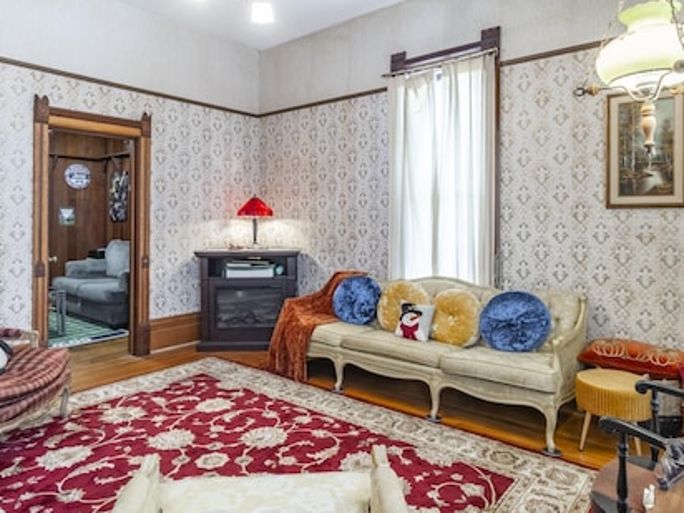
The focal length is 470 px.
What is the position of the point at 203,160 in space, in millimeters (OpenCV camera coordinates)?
(-1635, -1153, 5561)

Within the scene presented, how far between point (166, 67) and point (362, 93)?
221 cm

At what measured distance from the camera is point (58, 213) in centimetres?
809

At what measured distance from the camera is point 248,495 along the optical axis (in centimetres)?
170

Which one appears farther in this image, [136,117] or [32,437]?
[136,117]

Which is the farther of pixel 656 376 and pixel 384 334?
pixel 384 334

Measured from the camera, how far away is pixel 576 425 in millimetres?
3389

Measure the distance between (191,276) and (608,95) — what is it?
180 inches

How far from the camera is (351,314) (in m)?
4.34

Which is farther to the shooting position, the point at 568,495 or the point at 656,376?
the point at 656,376

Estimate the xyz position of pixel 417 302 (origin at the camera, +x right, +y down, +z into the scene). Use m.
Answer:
(0.66, 0.39, 4.06)

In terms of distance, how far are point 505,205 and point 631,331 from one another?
4.51 feet

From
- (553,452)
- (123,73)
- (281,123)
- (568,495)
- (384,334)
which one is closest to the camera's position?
(568,495)

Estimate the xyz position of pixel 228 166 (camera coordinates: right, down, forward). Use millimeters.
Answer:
(-1400, -1122, 5807)

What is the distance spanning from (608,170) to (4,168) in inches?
197

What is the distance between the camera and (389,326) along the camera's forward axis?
411cm

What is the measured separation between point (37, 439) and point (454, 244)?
3511mm

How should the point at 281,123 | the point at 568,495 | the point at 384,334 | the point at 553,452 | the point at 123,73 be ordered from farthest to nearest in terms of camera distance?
the point at 281,123, the point at 123,73, the point at 384,334, the point at 553,452, the point at 568,495

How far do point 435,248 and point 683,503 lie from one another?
10.4 feet

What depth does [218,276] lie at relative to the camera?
214 inches

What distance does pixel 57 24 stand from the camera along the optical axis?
436cm

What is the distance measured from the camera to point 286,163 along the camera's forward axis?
5.85 meters

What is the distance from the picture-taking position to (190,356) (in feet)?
16.9
